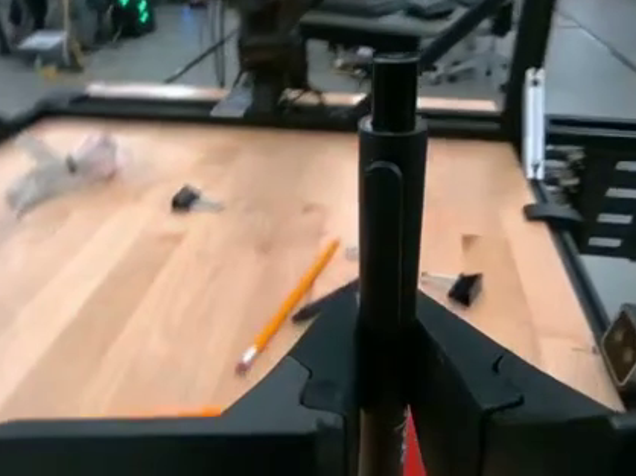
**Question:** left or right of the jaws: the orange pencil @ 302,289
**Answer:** Looks like left.

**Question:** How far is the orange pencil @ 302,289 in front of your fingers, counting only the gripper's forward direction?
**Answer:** Roughly 28.6 cm.

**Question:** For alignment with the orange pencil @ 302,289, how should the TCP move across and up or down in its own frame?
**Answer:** It's 3.4 cm left and 14.7 cm down in the gripper's frame.

